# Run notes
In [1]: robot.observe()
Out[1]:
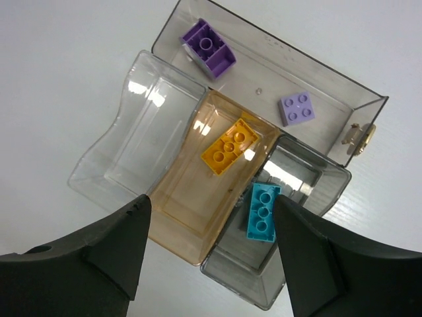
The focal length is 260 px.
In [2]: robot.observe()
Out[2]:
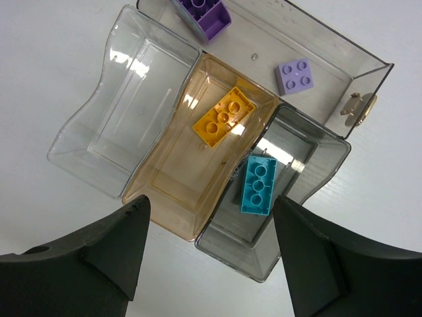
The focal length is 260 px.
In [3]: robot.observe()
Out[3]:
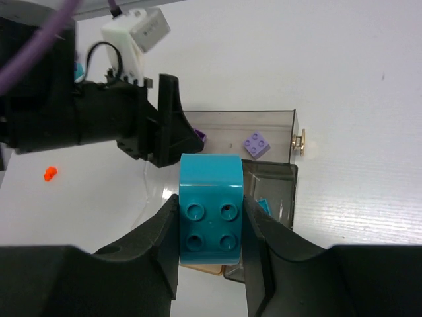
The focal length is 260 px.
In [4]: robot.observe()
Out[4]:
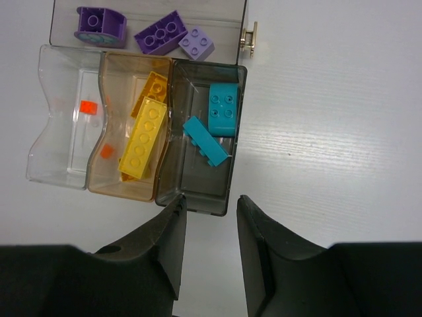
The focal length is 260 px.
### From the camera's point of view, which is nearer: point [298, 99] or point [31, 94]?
Point [298, 99].

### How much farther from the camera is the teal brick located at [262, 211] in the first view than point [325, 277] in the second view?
8.3 inches.

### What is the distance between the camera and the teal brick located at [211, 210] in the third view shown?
About 5.0 inches.

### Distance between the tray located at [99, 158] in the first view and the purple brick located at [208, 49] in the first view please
About 6.9 inches.

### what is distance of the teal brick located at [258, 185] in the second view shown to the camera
About 11.3 inches.

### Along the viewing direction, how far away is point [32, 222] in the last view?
About 14.7 inches.

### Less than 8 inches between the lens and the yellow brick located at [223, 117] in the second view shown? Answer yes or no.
No.

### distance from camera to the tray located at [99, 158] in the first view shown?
About 12.1 inches.

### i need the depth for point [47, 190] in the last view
About 14.6 inches.

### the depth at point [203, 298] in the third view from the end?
About 12.7 inches.

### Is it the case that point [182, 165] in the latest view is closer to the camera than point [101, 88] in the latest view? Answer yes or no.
No.

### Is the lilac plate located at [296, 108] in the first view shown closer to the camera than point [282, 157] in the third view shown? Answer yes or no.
Yes.

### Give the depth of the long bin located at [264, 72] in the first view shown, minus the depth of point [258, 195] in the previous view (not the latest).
-3.8 inches.

